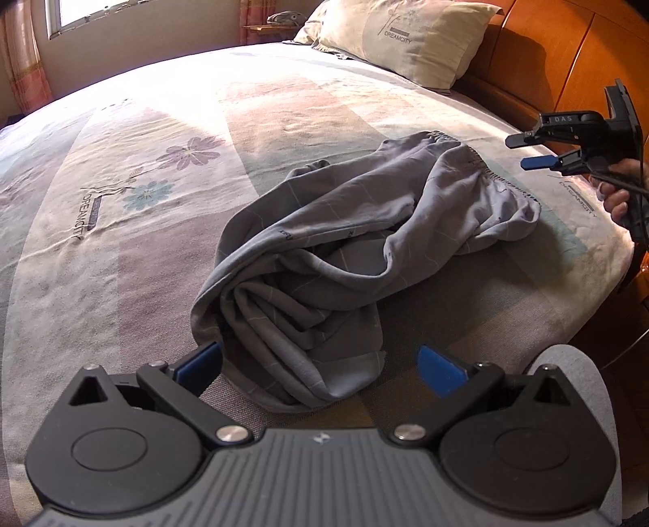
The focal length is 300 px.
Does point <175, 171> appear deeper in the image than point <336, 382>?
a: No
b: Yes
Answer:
b
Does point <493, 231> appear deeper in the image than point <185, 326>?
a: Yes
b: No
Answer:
a
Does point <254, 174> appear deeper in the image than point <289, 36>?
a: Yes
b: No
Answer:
b
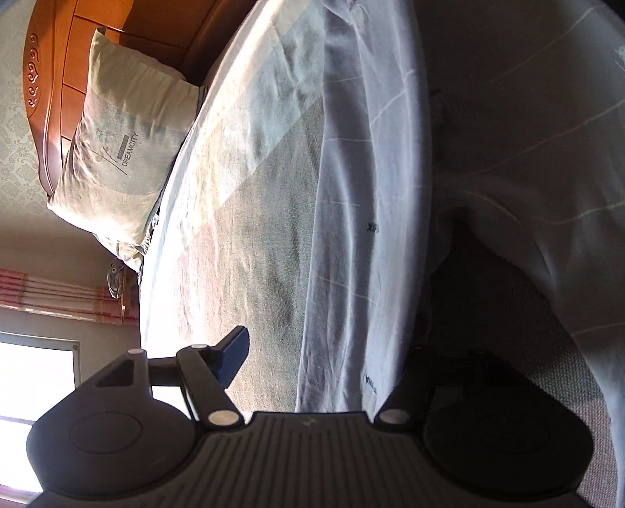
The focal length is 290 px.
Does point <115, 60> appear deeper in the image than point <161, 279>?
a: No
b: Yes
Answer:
a
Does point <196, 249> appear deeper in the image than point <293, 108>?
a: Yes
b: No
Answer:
a
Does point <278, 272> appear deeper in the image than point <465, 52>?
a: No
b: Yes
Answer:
b
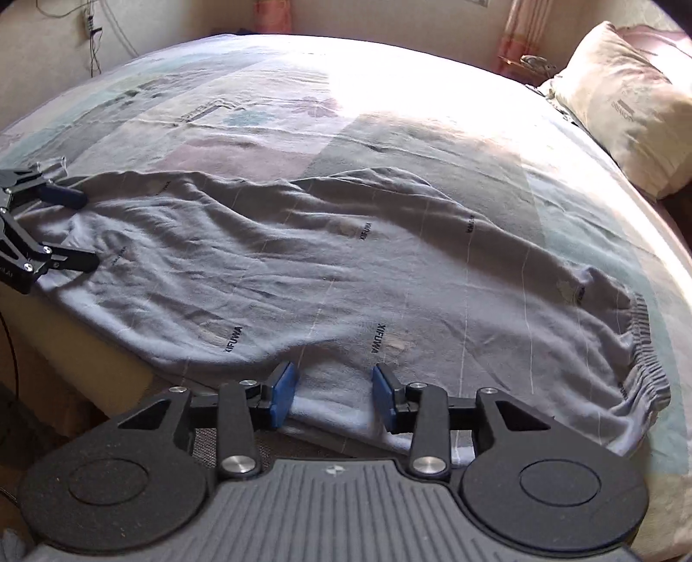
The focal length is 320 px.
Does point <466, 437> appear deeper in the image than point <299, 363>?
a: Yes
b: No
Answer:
b
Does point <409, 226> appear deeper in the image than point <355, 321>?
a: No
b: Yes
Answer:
b
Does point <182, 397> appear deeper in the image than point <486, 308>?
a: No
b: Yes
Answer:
a
